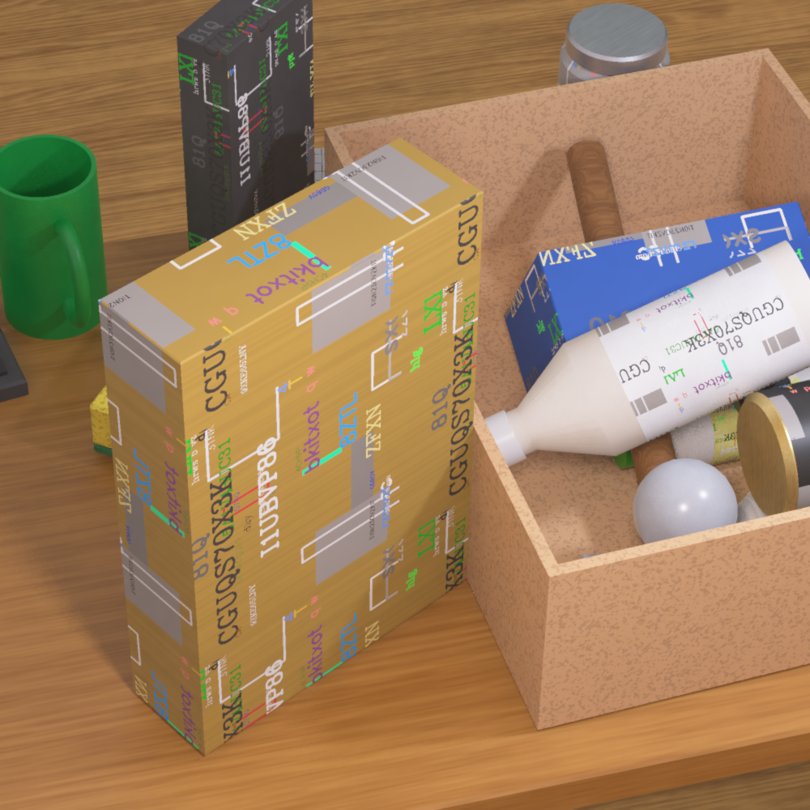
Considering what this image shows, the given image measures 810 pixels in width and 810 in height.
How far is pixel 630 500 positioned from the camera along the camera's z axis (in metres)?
1.476

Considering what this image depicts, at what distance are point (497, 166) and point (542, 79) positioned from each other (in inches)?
54.34

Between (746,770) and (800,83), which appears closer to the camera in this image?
(746,770)

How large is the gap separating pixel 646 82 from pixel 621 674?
0.435m

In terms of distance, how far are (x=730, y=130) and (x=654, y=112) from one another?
6.2 cm

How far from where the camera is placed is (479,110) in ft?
5.141

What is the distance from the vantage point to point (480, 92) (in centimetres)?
293.8

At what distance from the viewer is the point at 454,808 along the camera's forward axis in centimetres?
131.8

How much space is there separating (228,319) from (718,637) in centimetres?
35.1

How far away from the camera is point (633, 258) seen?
1469 mm

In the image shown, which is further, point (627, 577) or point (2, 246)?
point (2, 246)

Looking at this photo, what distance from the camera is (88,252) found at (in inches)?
61.10

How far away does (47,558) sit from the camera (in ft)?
4.732

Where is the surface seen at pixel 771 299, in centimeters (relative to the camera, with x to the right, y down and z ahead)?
(19.8, -5.7, 134.8)

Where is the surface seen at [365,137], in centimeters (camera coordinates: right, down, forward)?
(-2.4, -16.7, 155.3)

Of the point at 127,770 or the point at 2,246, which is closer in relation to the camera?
the point at 127,770

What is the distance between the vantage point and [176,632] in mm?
1285
